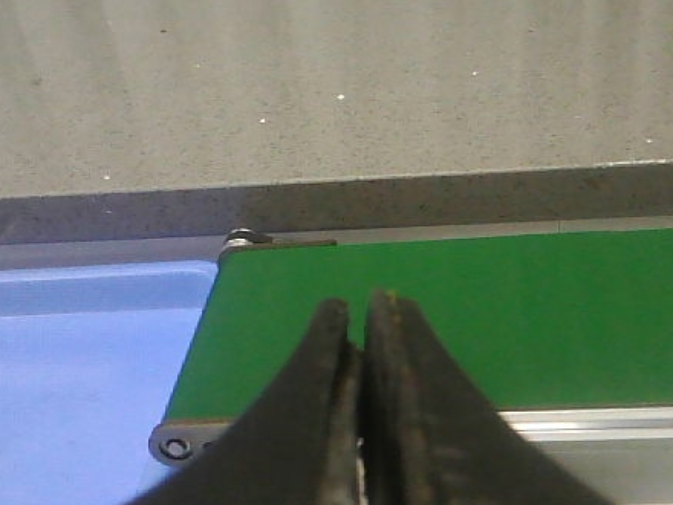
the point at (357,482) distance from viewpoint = 3in
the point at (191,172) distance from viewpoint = 22in
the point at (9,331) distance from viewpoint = 23in
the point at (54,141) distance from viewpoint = 25in
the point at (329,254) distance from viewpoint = 19in
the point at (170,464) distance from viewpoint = 15in
